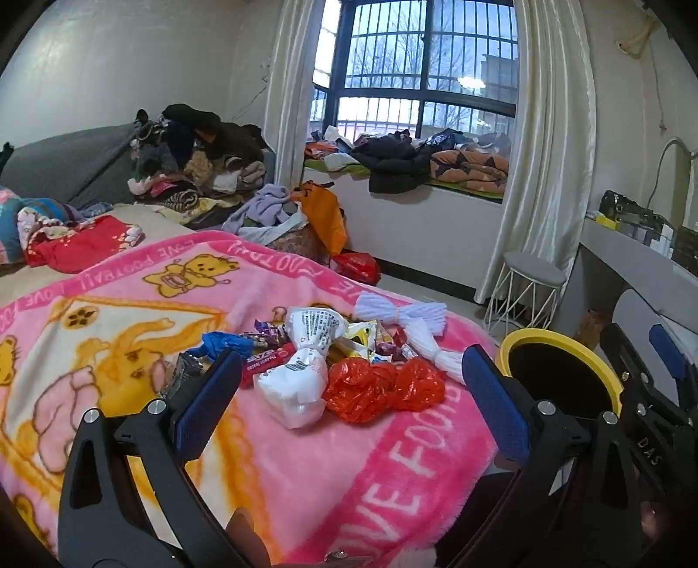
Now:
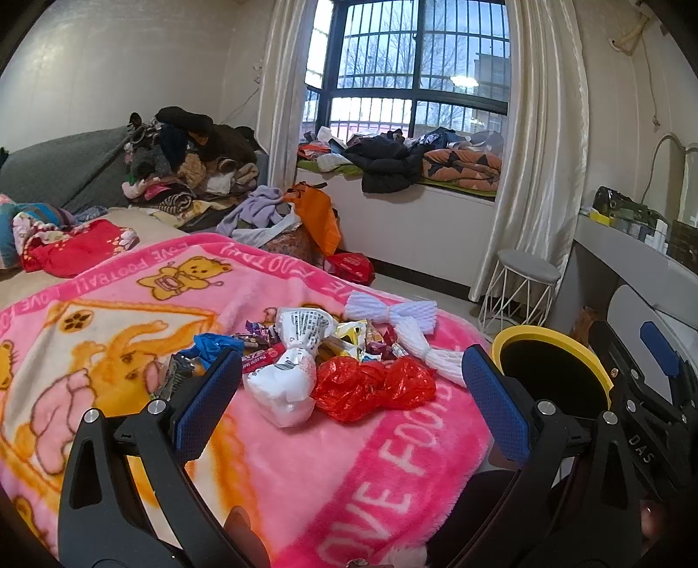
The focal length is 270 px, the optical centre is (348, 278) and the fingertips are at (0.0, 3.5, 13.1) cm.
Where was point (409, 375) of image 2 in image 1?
[420, 376]
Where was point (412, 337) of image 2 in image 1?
[421, 339]
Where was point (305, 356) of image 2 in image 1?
[316, 356]
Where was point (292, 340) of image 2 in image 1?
[303, 340]
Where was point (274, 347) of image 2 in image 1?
[283, 347]
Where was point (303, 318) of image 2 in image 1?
[314, 318]
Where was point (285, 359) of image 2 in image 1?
[296, 359]
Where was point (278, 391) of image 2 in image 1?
[290, 392]
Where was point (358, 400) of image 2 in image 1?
[370, 401]
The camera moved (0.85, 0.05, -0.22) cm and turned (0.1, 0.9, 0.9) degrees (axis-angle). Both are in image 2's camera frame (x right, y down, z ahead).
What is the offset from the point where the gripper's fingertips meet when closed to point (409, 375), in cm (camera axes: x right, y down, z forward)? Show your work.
Same point in image 1: (420, 376)
Lens distortion: small
Without the rotation = (420, 376) rotated by (-0.1, -0.9, -0.9) degrees = (417, 375)
Parallax in x = 417 − 409 = 8 px, too small to triangulate
Depth by eye ≈ 29.6 cm
Right of the camera ≈ 7.2 cm
Down from the camera ≈ 11.3 cm
Offset = (right, down, depth) − fingertips = (7.2, 11.3, 29.6) − (0.0, 3.5, 13.1) = (7.2, 7.8, 16.5) cm
Between the fingers? no
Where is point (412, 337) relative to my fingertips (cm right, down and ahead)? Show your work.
Same point in image 1: (421, 339)
Lens distortion: small
Without the rotation = (421, 339) rotated by (-0.1, -0.9, -0.9) degrees = (417, 338)
Parallax in x = 417 − 412 = 5 px, too small to triangulate
Depth by eye ≈ 37.5 cm
Right of the camera ≈ 9.1 cm
Down from the camera ≈ 8.6 cm
Offset = (right, down, depth) − fingertips = (9.1, 8.6, 37.5) − (0.0, 3.5, 13.1) = (9.1, 5.1, 24.4) cm
Between the fingers? no
